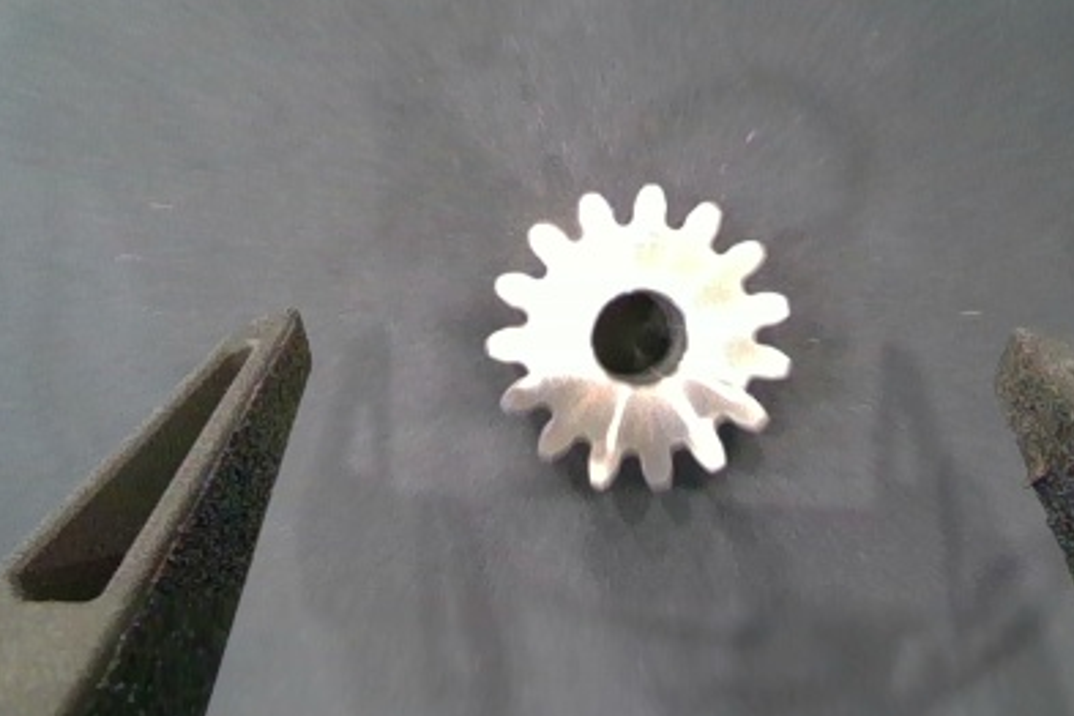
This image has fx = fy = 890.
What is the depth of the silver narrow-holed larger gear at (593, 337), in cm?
14.3
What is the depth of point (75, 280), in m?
0.170
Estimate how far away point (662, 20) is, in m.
0.169
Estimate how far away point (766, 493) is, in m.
0.177
